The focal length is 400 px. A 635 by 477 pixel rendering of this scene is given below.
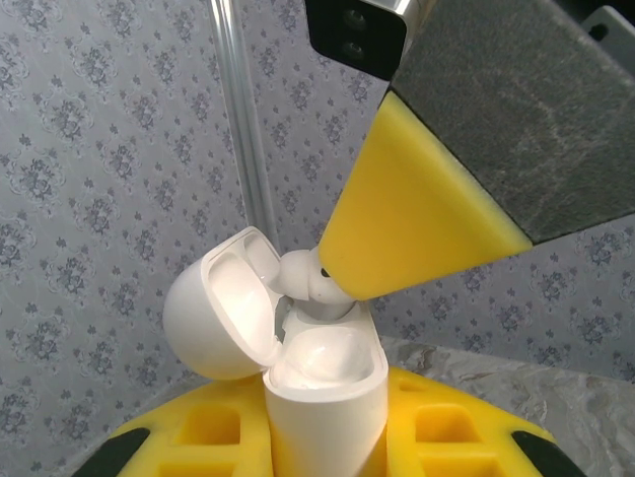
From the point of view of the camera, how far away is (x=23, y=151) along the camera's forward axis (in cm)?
46.2

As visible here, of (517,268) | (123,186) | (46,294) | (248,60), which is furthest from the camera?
(248,60)

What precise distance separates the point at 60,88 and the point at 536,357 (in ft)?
2.643

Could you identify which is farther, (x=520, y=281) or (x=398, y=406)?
(x=520, y=281)

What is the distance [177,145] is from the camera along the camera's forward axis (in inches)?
25.83

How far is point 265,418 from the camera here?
6.9 cm

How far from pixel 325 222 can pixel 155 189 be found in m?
0.318

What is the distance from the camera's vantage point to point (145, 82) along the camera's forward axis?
0.598 metres

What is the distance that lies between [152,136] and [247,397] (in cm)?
62.2

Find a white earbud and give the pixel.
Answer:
(302,278)

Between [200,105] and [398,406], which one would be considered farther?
[200,105]

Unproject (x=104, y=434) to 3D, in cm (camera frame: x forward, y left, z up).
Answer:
(56.9, 30.8, -28.4)

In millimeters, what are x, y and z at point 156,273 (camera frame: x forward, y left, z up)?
(636, 258, -56)

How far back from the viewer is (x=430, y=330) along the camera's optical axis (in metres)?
0.743

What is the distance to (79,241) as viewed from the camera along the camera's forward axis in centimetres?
52.7

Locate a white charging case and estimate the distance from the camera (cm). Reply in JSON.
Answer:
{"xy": [324, 396], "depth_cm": 5.8}

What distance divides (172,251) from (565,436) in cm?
60.7

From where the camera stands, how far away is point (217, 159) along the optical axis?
29.12 inches

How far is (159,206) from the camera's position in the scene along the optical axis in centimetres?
63.5
